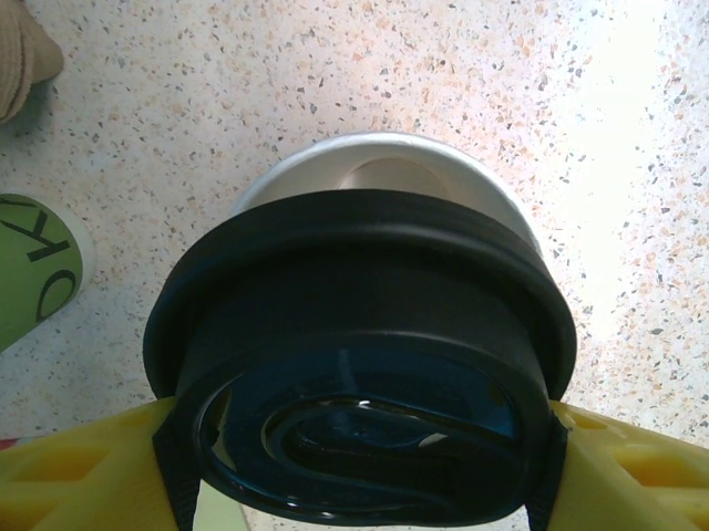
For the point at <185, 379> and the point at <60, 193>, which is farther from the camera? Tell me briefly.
The point at <60, 193>, I'd say.
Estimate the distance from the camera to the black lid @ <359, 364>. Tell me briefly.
Estimated at 73 millimeters.
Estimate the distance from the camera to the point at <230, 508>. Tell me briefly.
Looks like 269 millimeters.
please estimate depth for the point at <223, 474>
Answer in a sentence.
The camera is 90 millimeters from the point at <223, 474>.
